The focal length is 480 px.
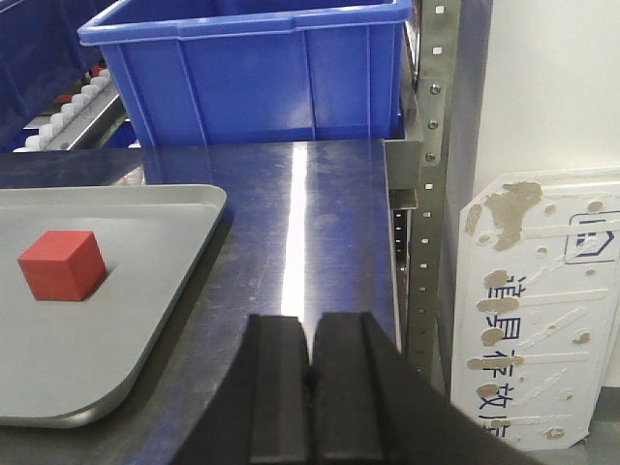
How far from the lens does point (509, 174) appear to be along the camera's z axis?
772mm

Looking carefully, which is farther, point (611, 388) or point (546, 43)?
point (611, 388)

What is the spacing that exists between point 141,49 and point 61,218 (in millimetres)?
200

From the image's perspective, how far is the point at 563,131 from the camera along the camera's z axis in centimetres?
75.3

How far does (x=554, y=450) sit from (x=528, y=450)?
0.055 metres

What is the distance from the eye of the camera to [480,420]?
104.4 cm

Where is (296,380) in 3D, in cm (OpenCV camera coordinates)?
(-0.2, 3.0, 8.8)

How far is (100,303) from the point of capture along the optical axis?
0.334 m

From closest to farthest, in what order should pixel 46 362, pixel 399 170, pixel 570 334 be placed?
pixel 46 362, pixel 399 170, pixel 570 334

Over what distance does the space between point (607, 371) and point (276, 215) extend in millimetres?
952

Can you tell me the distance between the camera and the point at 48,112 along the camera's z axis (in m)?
0.819

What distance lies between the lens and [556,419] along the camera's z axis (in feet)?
3.375

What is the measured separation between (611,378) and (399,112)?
82.5 cm

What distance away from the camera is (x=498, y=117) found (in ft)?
2.458

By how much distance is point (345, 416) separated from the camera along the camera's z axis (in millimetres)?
80

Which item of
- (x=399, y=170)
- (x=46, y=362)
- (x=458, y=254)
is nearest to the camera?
(x=46, y=362)

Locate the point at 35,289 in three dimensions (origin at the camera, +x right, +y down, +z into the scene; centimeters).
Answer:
(-18.9, 5.2, 33.6)

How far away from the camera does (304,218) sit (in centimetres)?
40.7

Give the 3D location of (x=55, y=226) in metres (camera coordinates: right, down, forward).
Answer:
(-0.227, 0.010, 0.434)

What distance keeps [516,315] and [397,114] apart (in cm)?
53.4

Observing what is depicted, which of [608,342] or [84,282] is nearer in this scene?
[84,282]

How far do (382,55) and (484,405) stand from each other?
0.811 meters

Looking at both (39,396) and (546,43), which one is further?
(546,43)
